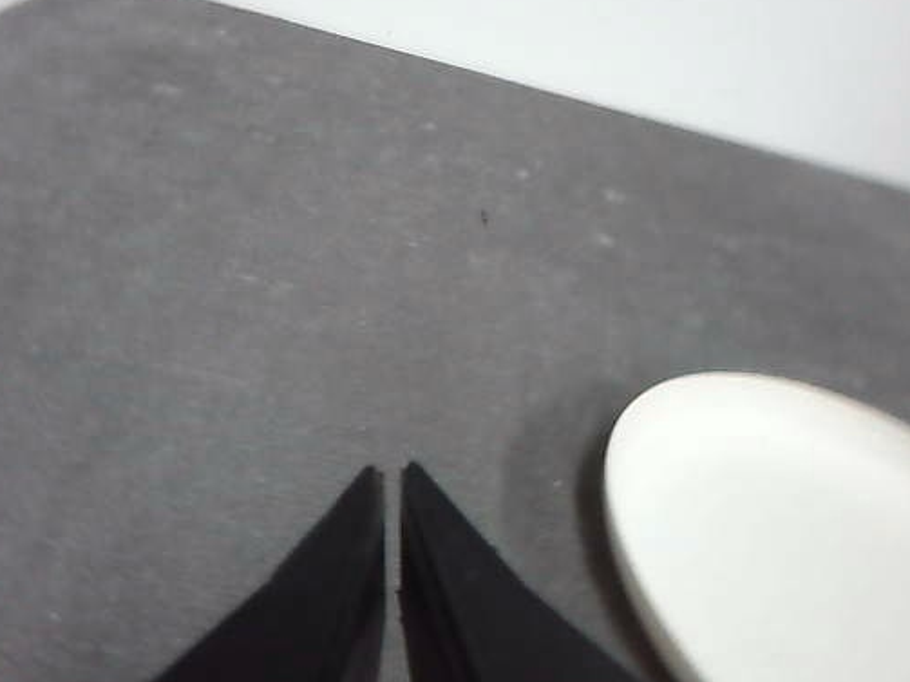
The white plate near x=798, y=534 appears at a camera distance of 32 cm.
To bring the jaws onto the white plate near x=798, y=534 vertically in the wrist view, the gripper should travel 13 cm down.
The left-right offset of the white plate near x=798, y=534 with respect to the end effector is 15 cm to the right.
